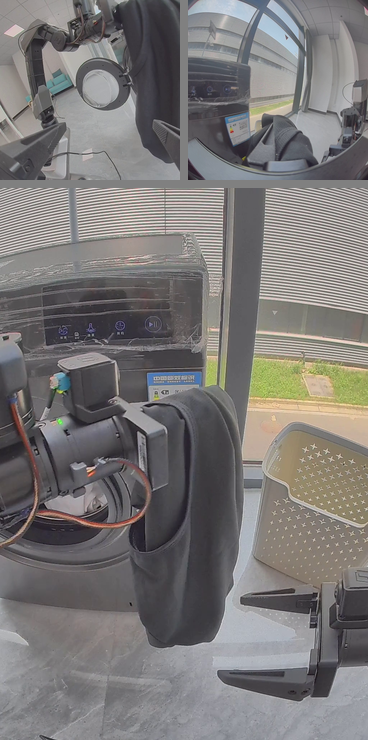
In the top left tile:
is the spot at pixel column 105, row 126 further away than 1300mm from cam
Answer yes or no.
No
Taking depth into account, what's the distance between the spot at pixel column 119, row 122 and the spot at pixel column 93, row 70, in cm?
About 62.0cm
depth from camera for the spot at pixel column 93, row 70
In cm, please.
About 69.0cm
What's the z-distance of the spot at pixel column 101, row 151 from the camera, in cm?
About 73.3cm
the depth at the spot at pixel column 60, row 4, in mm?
About 2486mm
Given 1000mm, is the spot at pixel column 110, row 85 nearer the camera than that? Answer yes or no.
Yes
